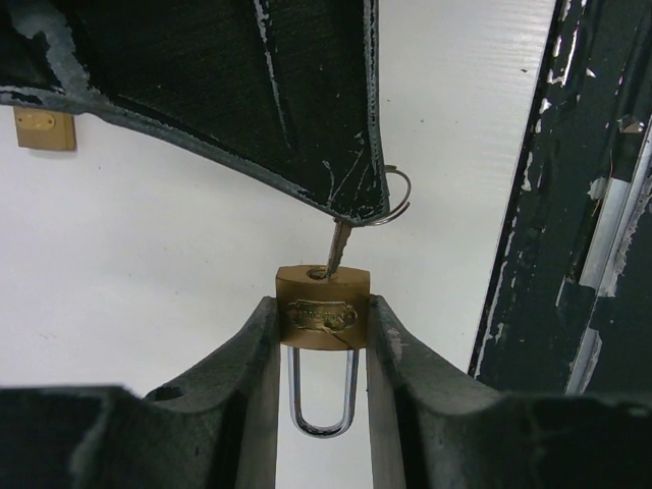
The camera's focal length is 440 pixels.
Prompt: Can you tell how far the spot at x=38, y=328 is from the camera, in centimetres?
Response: About 51.4 centimetres.

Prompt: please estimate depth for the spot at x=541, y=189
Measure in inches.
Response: About 11.0 inches.

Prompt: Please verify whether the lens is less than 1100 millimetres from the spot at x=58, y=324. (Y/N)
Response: Y.

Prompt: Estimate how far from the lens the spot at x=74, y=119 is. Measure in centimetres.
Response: About 42.0 centimetres.

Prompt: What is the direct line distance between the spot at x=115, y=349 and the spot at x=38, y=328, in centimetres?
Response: About 12.0 centimetres.

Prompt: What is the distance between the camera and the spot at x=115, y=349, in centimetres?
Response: About 47.0 centimetres.

